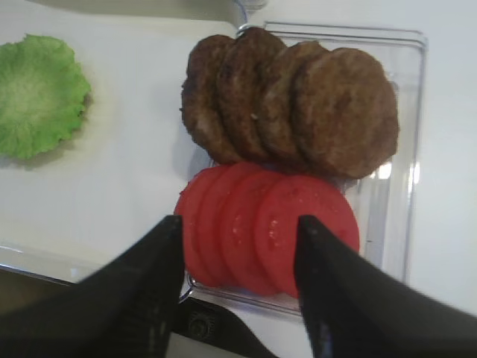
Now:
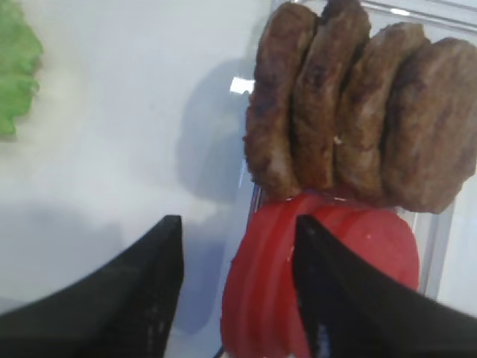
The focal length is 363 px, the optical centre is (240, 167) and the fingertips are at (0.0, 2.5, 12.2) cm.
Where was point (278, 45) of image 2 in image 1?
[199, 54]
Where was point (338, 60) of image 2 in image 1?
[242, 62]
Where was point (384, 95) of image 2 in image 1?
[284, 85]
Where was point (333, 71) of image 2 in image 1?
[238, 68]
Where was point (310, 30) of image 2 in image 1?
[225, 47]
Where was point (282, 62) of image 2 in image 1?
[201, 63]
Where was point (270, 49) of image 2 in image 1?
[193, 57]
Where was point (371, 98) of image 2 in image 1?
[273, 87]
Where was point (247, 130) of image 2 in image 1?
[182, 104]
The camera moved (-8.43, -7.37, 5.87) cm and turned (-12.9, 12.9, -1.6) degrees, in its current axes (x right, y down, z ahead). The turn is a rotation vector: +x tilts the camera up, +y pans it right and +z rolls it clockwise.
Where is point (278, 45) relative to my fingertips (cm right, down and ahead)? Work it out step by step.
Same point in image 1: (199, 54)
Lens distortion: small
Corrected for the turn = (199, 54) rotated by (12.9, -12.9, 1.6) degrees = (108, -57)
Parallax in x = 108 - 278 = -170 px
Pixels from centre = 108 - 240 = -132 px
Depth = (focal length * move right - pixels from centre * move ahead) / parallax = (363 * (-8.43) - (-132) * 5.87) / (-170) = (-3060.09 - (-774.84)) / (-170) = -2285.25 / (-170) = 13.4 cm
Right of the camera = (x - centre x) * depth / focal length = (278 - 240) * 13.4 / 363 = 1.4 cm
Down from the camera = (y - centre y) * depth / focal length = (45 - 167) * 13.4 / 363 = -4.5 cm
From the fingertips = (right, down, depth) - fingertips = (1.4, -4.5, 13.4) - (0.0, 2.5, 12.2) = (1.4, -7.0, 1.2) cm
Between the fingers? no
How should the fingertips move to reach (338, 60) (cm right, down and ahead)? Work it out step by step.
Same point in image 1: (242, 62)
Lens distortion: small
Corrected for the turn = (242, 62) rotated by (12.9, -12.9, 1.6) degrees = (159, -40)
Parallax in x = 159 - 338 = -179 px
Pixels from centre = 159 - 240 = -81 px
Depth = (focal length * move right - pixels from centre * move ahead) / parallax = (363 * (-8.43) - (-81) * 5.87) / (-179) = (-3060.09 - (-475.47)) / (-179) = -2584.62 / (-179) = 14.4 cm
Right of the camera = (x - centre x) * depth / focal length = (338 - 240) * 14.4 / 363 = 3.9 cm
Down from the camera = (y - centre y) * depth / focal length = (60 - 167) * 14.4 / 363 = -4.2 cm
From the fingertips = (right, down, depth) - fingertips = (3.9, -4.2, 14.4) - (0.0, 2.5, 12.2) = (3.9, -6.7, 2.2) cm
Between the fingers? no
